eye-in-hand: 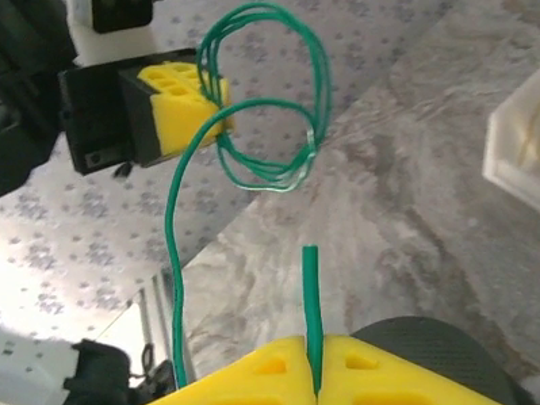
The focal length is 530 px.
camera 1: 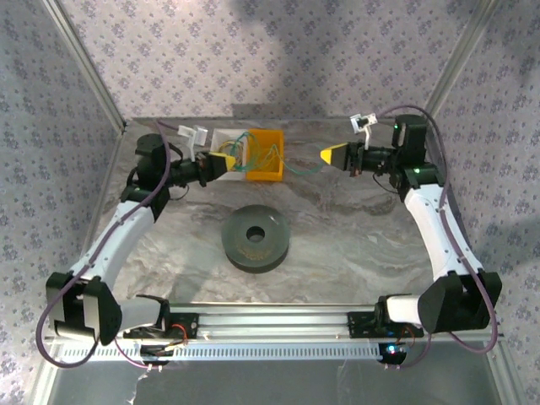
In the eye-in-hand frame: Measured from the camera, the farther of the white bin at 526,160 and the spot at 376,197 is the spot at 376,197.
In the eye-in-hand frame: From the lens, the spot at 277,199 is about 80.9 centimeters away.
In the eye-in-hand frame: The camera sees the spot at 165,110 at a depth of 29.2 centimeters.
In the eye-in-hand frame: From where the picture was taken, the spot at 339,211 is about 68.8 centimeters away.
